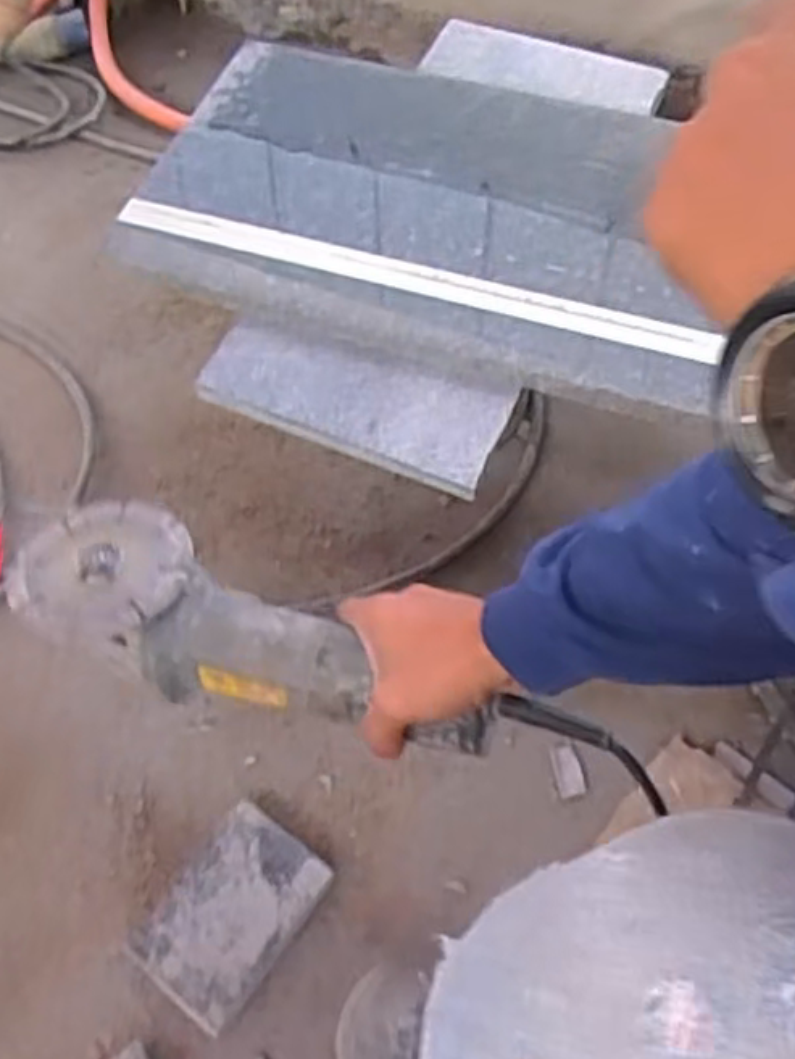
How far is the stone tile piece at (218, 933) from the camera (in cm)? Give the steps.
Edge pixels: (294, 836), (166, 997)
Real size ~ 13.2 cm
Size in pixels = sqrt((294 - 166)**2 + (997 - 836)**2) = 206 px
Focal length ~ 1040 px
Depth = focal length * real size / size in pixels = 1040 * 13.2 / 206 = 66.6 cm
